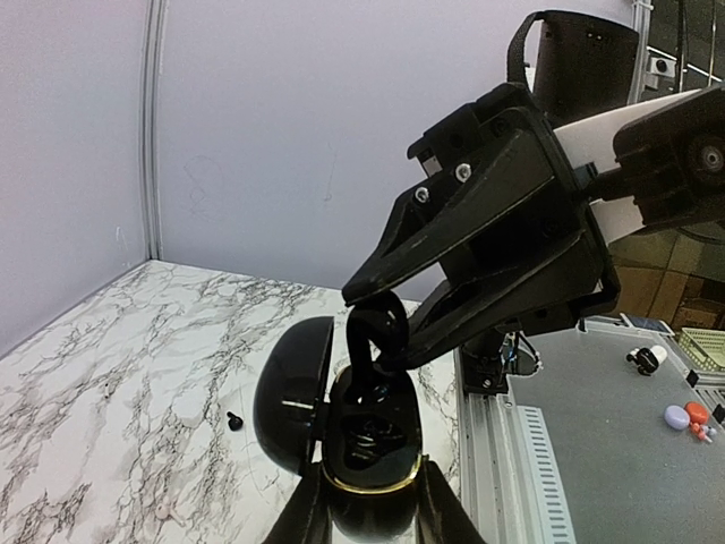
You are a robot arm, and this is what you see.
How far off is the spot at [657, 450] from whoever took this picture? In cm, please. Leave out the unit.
40.2
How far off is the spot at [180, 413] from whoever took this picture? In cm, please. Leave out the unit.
41.6
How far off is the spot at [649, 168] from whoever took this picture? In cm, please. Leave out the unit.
9.6
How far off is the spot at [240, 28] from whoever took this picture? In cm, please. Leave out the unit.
64.8
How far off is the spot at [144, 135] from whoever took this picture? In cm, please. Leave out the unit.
74.4
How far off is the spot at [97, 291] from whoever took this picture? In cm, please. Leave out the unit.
65.2
